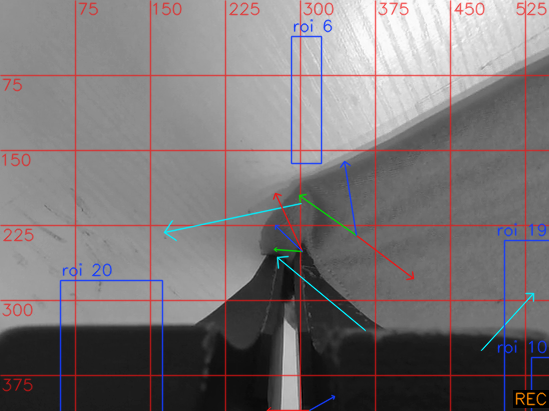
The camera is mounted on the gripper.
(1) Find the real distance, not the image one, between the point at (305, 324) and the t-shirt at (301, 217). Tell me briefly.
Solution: approx 2.3 in
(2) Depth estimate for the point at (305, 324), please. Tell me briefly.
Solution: It's roughly 3.1 in from the lens.
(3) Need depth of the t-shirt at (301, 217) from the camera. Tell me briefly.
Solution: Looks like 5.3 in.
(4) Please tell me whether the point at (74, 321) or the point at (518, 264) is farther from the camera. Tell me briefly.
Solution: I think the point at (74, 321).
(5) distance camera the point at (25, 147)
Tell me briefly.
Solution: Approximately 5.1 in.
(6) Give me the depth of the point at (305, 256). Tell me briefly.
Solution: Roughly 5.1 in from the viewpoint.
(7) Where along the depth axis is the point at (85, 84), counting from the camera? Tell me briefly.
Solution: The depth is 4.7 in.
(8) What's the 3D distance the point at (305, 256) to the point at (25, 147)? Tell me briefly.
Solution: Close to 3.8 in.
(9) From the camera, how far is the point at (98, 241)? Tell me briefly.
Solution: Close to 5.9 in.
